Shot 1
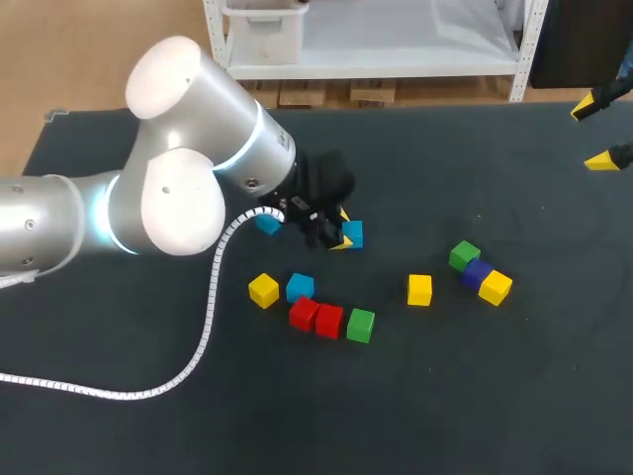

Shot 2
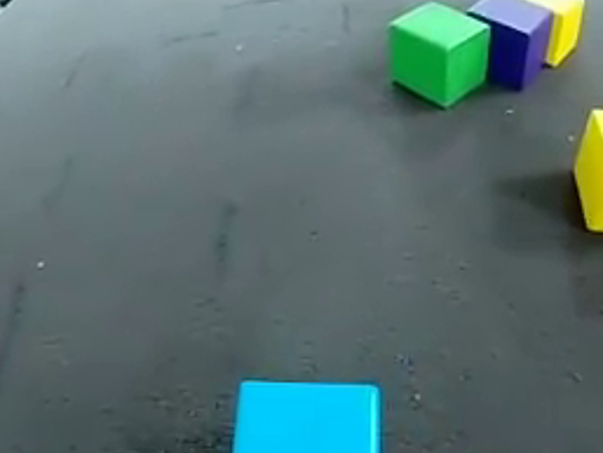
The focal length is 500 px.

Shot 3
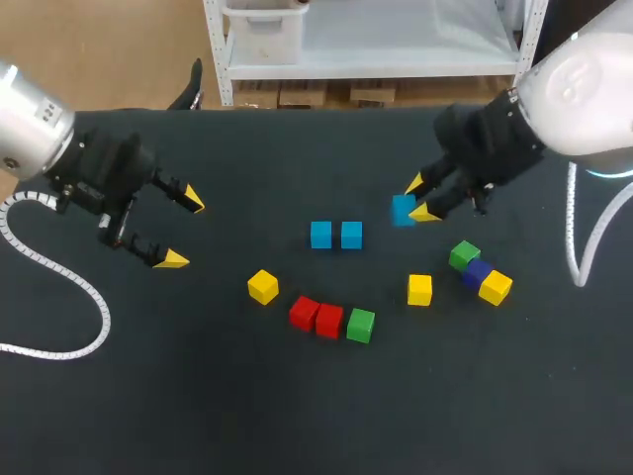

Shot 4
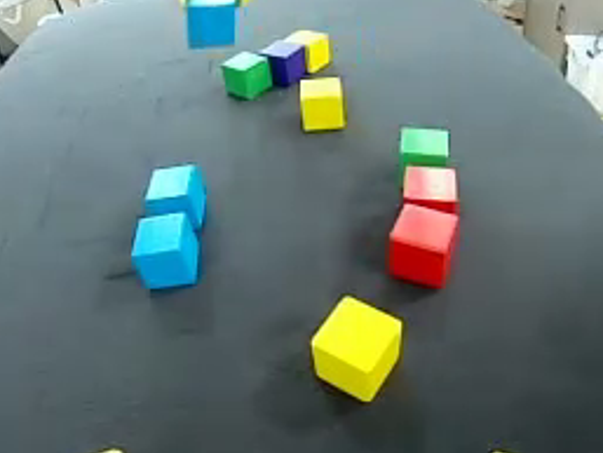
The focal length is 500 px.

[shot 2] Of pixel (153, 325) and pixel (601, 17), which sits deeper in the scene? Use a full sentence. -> Of the pair pixel (153, 325) and pixel (601, 17), the one farther out is pixel (601, 17).
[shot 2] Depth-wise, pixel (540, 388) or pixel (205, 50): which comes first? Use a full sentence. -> Out of pixel (540, 388) and pixel (205, 50), closest to the camera is pixel (540, 388).
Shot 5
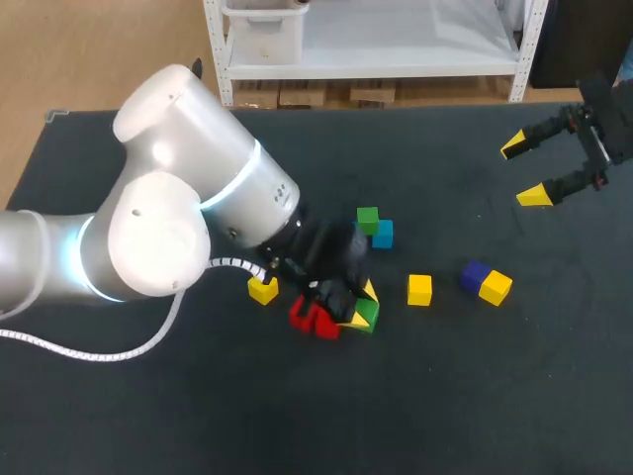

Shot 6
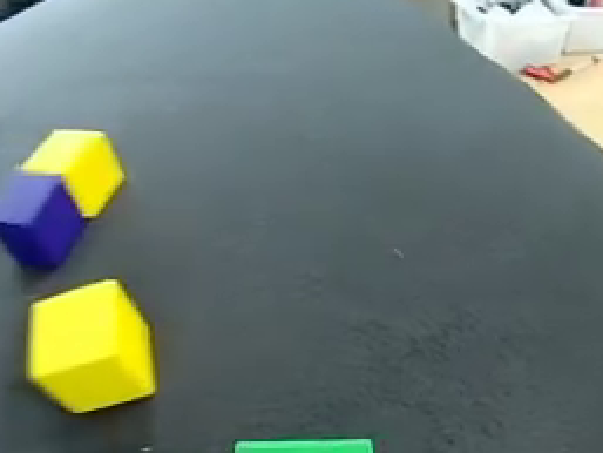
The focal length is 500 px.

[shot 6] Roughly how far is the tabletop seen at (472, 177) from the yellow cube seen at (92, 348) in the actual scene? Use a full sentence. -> distance from the tabletop seen at (472, 177) to the yellow cube seen at (92, 348) is roughly 6.7 inches
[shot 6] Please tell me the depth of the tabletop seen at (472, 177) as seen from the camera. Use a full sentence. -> The tabletop seen at (472, 177) is at a depth of 8.3 inches.
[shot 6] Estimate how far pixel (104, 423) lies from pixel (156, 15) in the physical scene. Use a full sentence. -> distance from pixel (156, 15) to pixel (104, 423) is roughly 13.7 inches
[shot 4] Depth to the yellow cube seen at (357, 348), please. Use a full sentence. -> The depth of the yellow cube seen at (357, 348) is 8.1 inches.
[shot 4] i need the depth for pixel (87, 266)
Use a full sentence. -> The distance between the lens and pixel (87, 266) is 11.9 inches.
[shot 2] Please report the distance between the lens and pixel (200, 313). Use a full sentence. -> In camera coordinates, pixel (200, 313) has a depth of 6.0 inches.
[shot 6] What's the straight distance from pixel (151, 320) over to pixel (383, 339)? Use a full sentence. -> The actual distance between pixel (151, 320) and pixel (383, 339) is close to 3.4 inches.
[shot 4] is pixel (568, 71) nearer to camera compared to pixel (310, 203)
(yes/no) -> no
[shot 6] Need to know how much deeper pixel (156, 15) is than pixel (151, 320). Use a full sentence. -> Along the optical axis, pixel (156, 15) is offset behind pixel (151, 320) by 8.2 inches.
